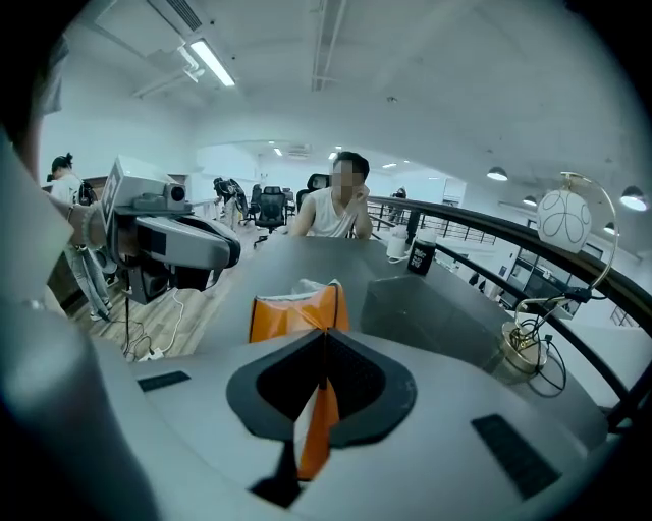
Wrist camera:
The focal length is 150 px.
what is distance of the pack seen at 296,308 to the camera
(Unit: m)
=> 0.119m
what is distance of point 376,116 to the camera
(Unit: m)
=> 2.515m
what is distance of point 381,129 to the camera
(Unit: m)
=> 2.711m
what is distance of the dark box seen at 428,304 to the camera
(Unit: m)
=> 0.355m
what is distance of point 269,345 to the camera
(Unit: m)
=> 0.080m
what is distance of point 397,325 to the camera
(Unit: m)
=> 0.289m
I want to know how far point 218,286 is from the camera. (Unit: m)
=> 1.553m
